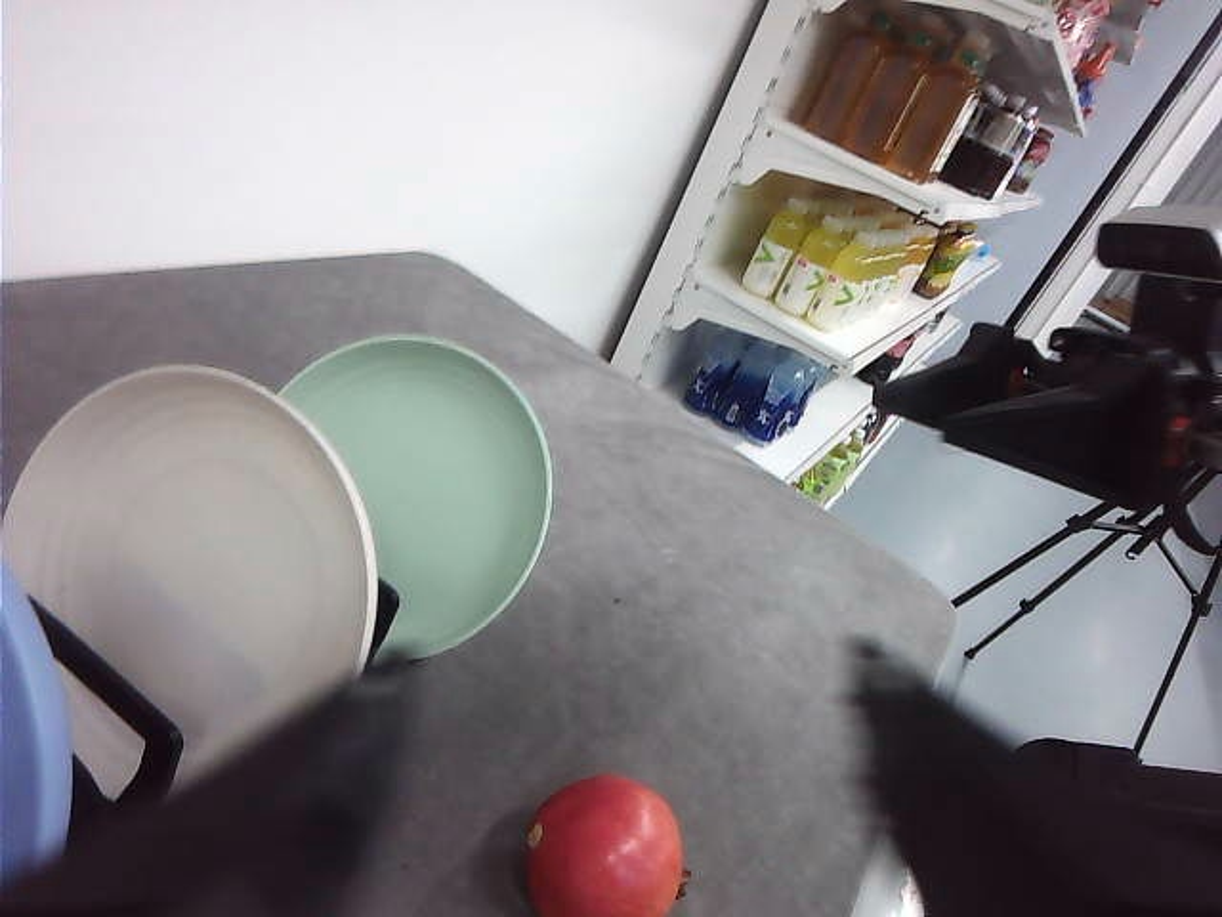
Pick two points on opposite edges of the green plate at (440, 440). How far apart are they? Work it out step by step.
True span ≈ 19.2 cm
Opposite edges: (382, 339), (496, 615)
Apparent span = sqrt((496 - 382)^2 + (615 - 339)^2) = 299 px
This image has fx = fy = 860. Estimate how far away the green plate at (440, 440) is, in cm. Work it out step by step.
Depth = focal length * true span / apparent span = 860 * 19.2 / 299 = 55.2 cm
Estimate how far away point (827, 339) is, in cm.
173.6
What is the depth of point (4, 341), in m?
0.649
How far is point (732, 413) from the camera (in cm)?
191.5
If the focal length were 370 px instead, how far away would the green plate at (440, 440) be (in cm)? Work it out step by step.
Depth = focal length * true span / apparent span = 370 * 19.2 / 299 = 23.8 cm
